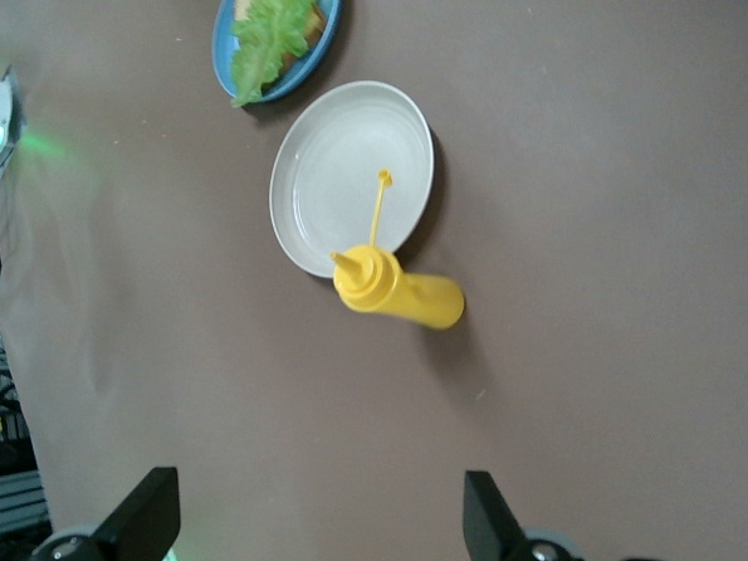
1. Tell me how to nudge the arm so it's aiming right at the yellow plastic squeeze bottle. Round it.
Right by 2 cm; up by 5 cm
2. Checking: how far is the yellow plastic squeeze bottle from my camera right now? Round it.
~34 cm
